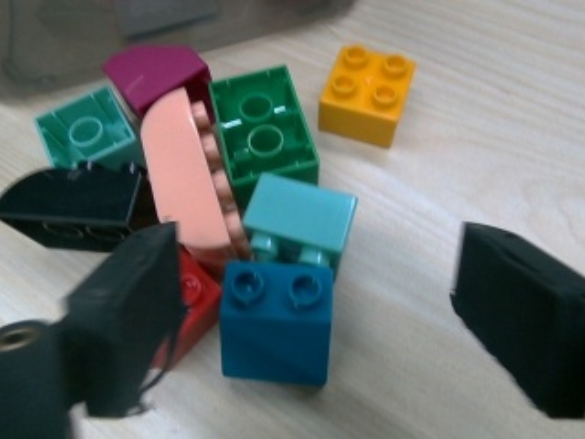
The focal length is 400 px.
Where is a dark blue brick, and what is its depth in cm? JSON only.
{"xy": [278, 321], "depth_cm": 10.9}
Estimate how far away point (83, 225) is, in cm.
13.3
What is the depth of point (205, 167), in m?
0.129
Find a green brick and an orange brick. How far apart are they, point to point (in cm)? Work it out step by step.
Green brick: pixel (264, 128), depth ≈ 14.6 cm
Orange brick: pixel (366, 90), depth ≈ 15.5 cm
Gap in the image plane ≈ 4.3 cm
Depth gap = 15.5 − 14.6 = 0.9 cm
Distance = √(gap in the image plane² + depth gap²) = √(4.3² + 0.9²) = 4.4 cm
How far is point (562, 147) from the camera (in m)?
0.162
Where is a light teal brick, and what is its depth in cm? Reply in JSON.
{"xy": [306, 214], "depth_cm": 12.1}
